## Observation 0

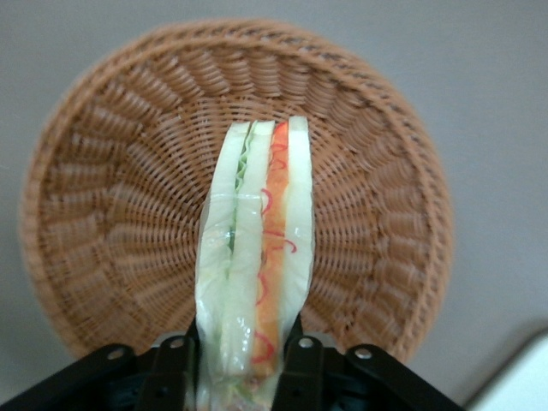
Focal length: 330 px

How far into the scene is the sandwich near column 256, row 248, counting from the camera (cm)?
14.3 cm

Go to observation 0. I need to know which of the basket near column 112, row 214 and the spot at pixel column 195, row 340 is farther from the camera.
the basket near column 112, row 214

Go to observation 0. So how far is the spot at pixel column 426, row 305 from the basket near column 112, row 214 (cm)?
24.4 cm

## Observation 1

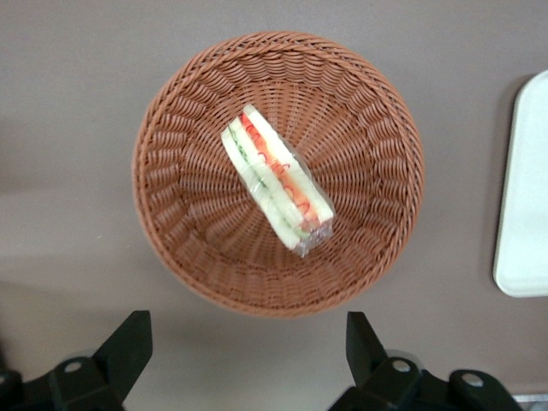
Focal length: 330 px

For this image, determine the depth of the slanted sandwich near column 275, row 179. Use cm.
29.0 cm

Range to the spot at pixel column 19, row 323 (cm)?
44.4 cm

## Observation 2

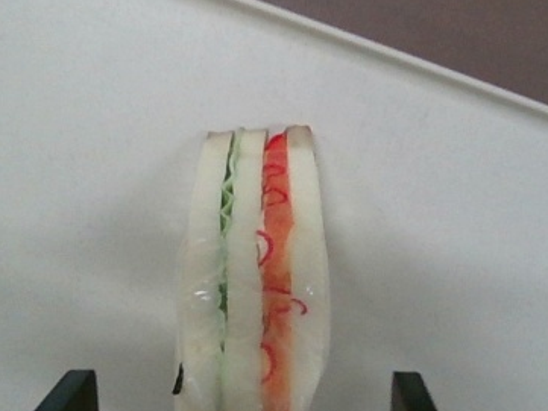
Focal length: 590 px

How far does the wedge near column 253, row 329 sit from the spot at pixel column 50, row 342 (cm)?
12.2 cm

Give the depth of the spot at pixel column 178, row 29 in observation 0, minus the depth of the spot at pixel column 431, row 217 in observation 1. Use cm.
-20.1 cm

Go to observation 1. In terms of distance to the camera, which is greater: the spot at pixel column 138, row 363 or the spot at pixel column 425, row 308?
the spot at pixel column 425, row 308

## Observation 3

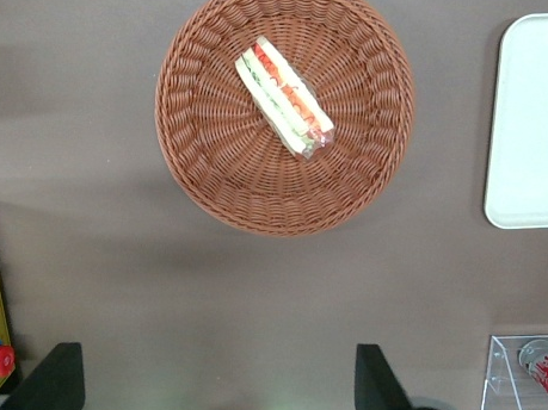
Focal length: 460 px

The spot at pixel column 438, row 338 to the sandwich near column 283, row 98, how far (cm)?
42.6 cm

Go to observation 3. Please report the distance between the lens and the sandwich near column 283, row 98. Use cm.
48.1 cm

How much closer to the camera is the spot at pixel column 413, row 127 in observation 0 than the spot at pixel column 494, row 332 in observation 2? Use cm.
7.7 cm

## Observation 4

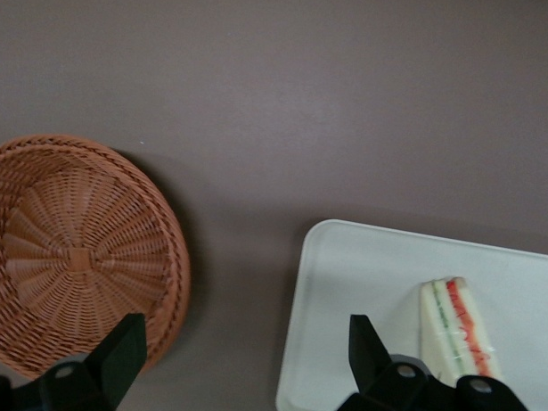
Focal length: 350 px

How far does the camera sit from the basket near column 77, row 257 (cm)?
42.2 cm

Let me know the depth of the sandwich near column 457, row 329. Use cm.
35.6 cm

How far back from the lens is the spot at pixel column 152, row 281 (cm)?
41.8 cm

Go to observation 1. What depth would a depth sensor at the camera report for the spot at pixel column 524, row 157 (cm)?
37.4 cm

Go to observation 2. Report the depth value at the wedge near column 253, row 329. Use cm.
19.8 cm

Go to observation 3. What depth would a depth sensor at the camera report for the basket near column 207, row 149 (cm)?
57.6 cm

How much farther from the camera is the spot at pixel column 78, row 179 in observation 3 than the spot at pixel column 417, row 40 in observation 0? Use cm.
34.7 cm

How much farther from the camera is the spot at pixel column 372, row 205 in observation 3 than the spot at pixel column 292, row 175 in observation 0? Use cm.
45.4 cm

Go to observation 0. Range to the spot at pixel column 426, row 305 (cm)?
22.4 cm

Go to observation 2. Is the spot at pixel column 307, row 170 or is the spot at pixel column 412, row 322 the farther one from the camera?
the spot at pixel column 412, row 322

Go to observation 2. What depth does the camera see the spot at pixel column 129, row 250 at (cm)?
26.7 cm

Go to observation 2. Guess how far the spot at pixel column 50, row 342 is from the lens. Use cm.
27.2 cm

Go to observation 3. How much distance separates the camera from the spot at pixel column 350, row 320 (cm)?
66.3 cm

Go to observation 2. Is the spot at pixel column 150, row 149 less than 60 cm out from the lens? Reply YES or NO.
YES

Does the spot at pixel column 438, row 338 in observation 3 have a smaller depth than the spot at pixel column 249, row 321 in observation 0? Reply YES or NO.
NO

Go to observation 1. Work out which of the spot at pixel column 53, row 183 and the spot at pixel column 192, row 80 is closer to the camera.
the spot at pixel column 192, row 80

